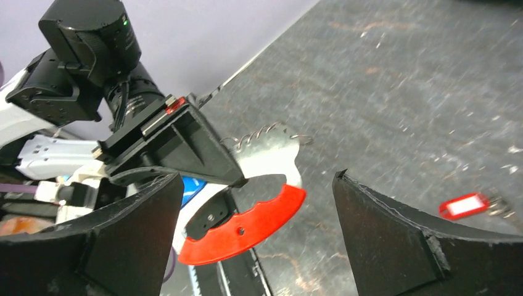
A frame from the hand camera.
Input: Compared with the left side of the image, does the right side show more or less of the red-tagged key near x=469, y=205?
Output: more
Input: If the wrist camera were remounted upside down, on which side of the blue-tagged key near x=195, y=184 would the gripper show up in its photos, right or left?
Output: left
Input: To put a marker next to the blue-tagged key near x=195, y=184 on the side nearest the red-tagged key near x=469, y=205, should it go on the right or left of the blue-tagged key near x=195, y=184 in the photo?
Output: right
